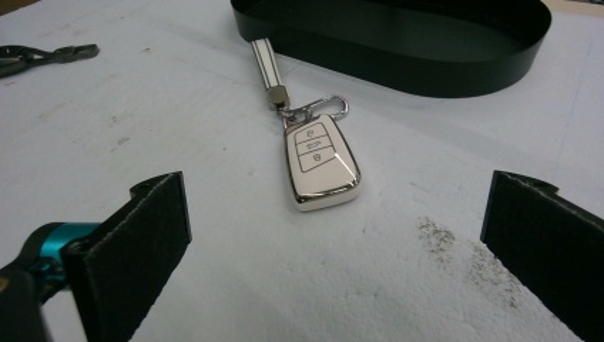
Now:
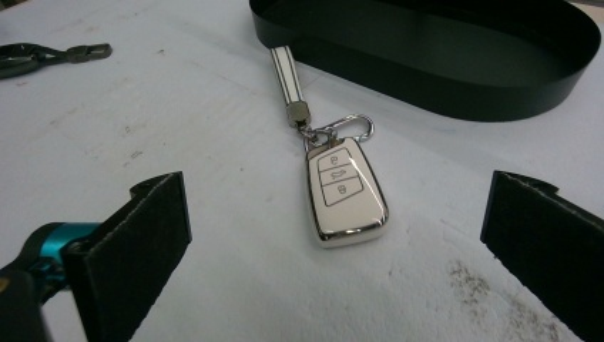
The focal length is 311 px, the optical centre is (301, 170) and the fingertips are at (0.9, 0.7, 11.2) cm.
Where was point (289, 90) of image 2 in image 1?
[268, 77]
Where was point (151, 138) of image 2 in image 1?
[138, 126]
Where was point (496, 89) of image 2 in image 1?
[458, 64]
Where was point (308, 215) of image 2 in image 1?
[287, 185]
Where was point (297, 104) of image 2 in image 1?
[276, 88]
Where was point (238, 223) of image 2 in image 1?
[221, 195]
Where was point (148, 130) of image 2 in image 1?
[135, 119]
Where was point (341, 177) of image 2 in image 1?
[316, 147]
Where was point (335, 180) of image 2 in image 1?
[310, 150]
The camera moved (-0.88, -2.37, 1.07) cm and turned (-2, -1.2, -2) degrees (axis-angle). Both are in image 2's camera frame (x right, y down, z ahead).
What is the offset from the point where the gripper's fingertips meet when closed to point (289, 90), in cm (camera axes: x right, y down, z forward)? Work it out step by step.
Same point in image 1: (268, 77)
Lens distortion: small
With the camera's turn undone = (268, 77) rotated by (2, 1.2, 2) degrees = (278, 64)
Parallax in y = 64 − 90 = -26 px
Pixels from centre = 64 − 170 = -106 px
Depth = (focal length × move down − pixels from centre × move ahead) / parallax = (311 × (-2.37) − (-106) × 1.07) / (-26) = (-737.07 − (-113.42)) / (-26) = -623.65 / (-26) = 24.0 cm
Right of the camera = (x − centre x) × depth / focal length = (289 − 301) × 24.0 / 311 = -0.9 cm
Down from the camera = (y − centre y) × depth / focal length = (90 − 170) × 24.0 / 311 = -6.2 cm
From the fingertips = (right, down, depth) − fingertips = (-0.9, -6.2, 24.0) − (0.9, 0.7, 11.2) = (-1.8, -6.9, 12.8) cm
Would the fingertips close on that exact spot? no
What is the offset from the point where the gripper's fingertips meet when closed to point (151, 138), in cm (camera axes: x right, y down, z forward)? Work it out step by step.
Same point in image 1: (138, 126)
Lens distortion: small
With the camera's turn undone = (138, 126) rotated by (2, 1.2, 2) degrees = (147, 110)
Parallax in y = 110 − 138 = -28 px
Pixels from centre = 110 − 170 = -60 px
Depth = (focal length × move down − pixels from centre × move ahead) / parallax = (311 × (-2.37) − (-60) × 1.07) / (-28) = (-737.07 − (-64.2)) / (-28) = -672.87 / (-28) = 24.0 cm
Right of the camera = (x − centre x) × depth / focal length = (151 − 301) × 24.0 / 311 = -11.6 cm
Down from the camera = (y − centre y) × depth / focal length = (138 − 170) × 24.0 / 311 = -2.5 cm
From the fingertips = (right, down, depth) − fingertips = (-11.6, -2.5, 24.0) − (0.9, 0.7, 11.2) = (-12.5, -3.2, 12.8) cm
Would the fingertips close on that exact spot? no
